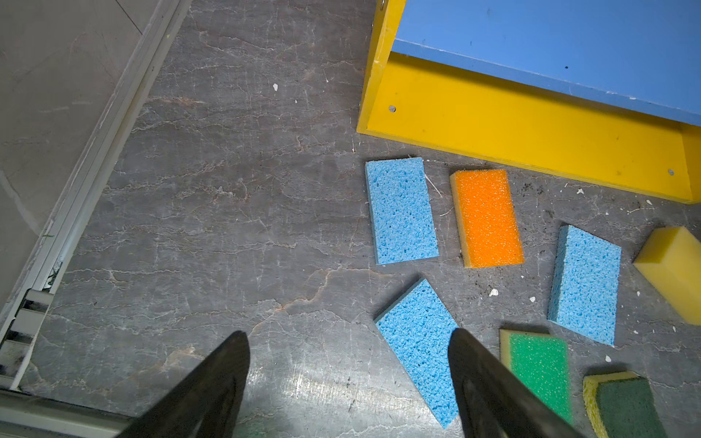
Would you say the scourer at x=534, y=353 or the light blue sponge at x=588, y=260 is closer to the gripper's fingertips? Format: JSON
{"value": "scourer"}

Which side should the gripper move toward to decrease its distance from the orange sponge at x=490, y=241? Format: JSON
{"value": "right"}

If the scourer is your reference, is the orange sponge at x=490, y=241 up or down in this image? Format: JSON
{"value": "up"}

